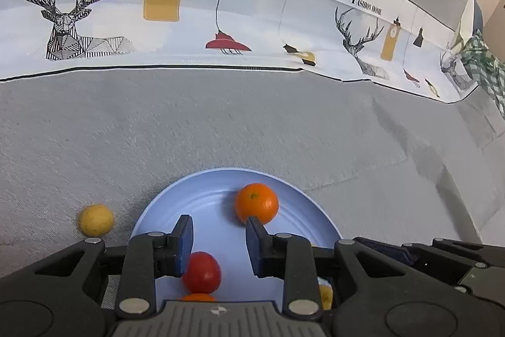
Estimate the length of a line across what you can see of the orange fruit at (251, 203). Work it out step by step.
Actual size ≈ 4.0 cm
Edge pixels: (234, 203), (278, 203)
Size in the image = 278 − 234 = 44 px
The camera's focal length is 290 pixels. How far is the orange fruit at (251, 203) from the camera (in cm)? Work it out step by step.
Distance = focal length × actual size ÷ size in the image = 290 × 4.0 ÷ 44 = 26.4 cm
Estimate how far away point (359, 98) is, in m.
0.49
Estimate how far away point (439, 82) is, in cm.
81.8
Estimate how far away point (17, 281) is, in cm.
5.9
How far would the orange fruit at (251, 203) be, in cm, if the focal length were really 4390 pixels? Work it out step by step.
Distance = focal length × actual size ÷ size in the image = 4390 × 4.0 ÷ 44 = 399.1 cm
